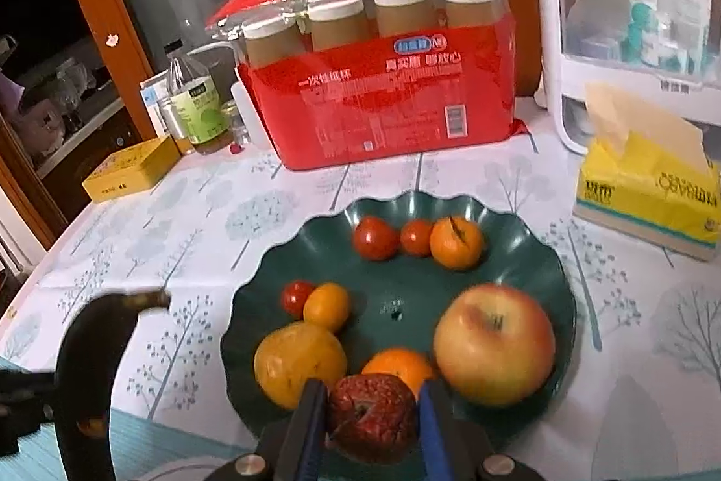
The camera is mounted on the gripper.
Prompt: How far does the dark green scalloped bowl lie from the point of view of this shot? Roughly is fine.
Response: Maybe 290 millimetres.

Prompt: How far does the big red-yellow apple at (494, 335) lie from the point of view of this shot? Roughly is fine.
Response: Maybe 188 millimetres.

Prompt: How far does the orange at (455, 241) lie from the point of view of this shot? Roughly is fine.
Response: Maybe 276 millimetres.

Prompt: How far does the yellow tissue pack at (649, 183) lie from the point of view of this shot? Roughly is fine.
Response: Maybe 250 millimetres.

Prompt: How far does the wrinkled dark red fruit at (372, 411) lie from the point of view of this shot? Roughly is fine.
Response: Maybe 113 millimetres.

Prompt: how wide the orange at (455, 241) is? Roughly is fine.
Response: Around 39 millimetres, I'd say.

